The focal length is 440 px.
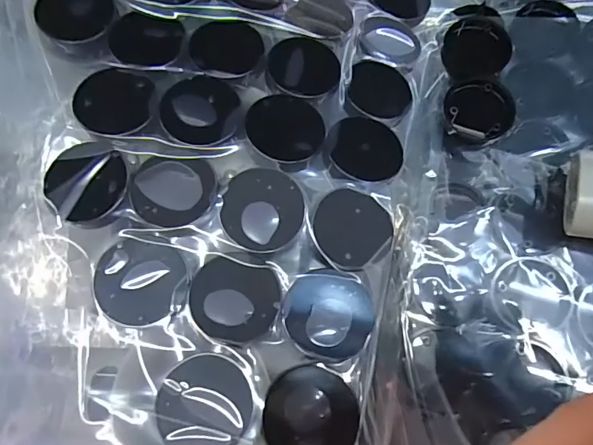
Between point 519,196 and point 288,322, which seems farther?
point 519,196

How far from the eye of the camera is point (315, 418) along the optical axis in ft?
0.444

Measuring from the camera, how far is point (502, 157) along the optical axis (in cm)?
19.2

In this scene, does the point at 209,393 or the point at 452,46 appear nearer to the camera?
the point at 209,393

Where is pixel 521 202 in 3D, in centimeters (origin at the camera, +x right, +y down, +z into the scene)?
(9.6, -0.9, 18.5)

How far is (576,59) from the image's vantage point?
198 millimetres

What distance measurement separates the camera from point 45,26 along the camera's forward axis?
0.568ft

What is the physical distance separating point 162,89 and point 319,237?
0.081 meters

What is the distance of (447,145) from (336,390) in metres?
0.117

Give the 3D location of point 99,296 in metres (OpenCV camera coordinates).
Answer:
(-0.062, 0.023, 0.142)

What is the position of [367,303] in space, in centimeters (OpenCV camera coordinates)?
(2.4, 2.7, 14.8)

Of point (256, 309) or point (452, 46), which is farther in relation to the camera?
point (452, 46)

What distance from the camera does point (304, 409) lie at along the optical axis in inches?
5.34

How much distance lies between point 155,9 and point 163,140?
2.42 inches

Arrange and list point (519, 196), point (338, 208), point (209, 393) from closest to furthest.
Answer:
point (209, 393)
point (338, 208)
point (519, 196)

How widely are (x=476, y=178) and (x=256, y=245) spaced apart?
4.10 inches

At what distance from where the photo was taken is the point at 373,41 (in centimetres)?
19.4

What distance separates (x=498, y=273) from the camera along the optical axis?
180mm

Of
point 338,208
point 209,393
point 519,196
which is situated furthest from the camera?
point 519,196

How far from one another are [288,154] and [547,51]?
0.453 ft

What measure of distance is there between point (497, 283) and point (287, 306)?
9.2cm

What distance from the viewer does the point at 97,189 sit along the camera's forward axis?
15.7cm

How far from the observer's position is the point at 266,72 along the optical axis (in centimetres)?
17.2
